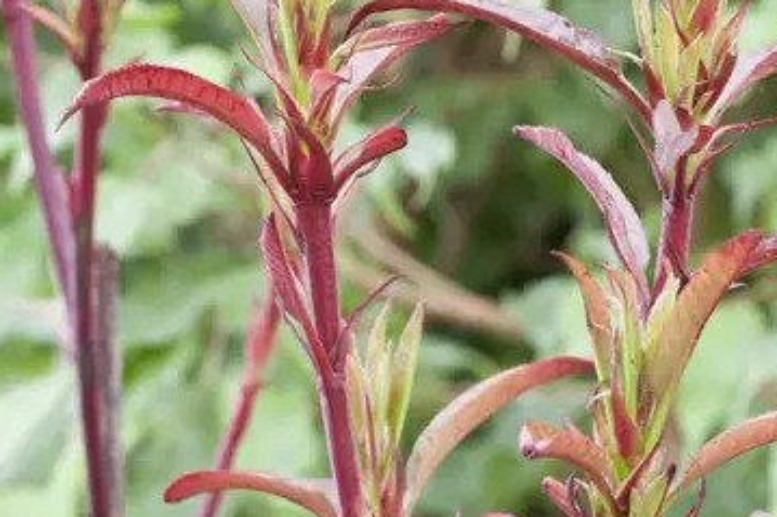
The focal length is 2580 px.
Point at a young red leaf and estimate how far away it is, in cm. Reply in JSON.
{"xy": [520, 24], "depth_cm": 37.0}
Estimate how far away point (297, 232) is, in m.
0.355
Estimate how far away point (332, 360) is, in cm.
35.8
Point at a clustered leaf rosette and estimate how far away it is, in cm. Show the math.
Pixel: (386, 448)
Edges: (169, 500), (589, 362)
Span in the image = sqrt((589 - 169)^2 + (500 - 362)^2) = 442 px
Physical span ≈ 6.7 cm
Distance = focal length * physical span / span in the image = 2580 * 6.7 / 442 = 39.1 cm
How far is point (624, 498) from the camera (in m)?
0.346
